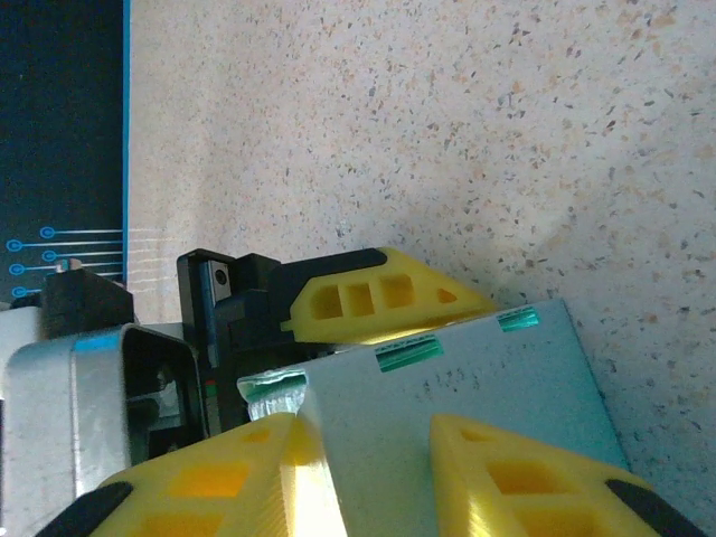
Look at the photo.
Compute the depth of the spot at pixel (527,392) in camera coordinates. 4.7 inches
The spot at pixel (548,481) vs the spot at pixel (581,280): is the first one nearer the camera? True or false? true
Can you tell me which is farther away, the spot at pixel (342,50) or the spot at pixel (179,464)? the spot at pixel (342,50)
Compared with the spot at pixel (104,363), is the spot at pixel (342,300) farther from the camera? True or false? true
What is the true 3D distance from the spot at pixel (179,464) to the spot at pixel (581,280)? 5.0 inches
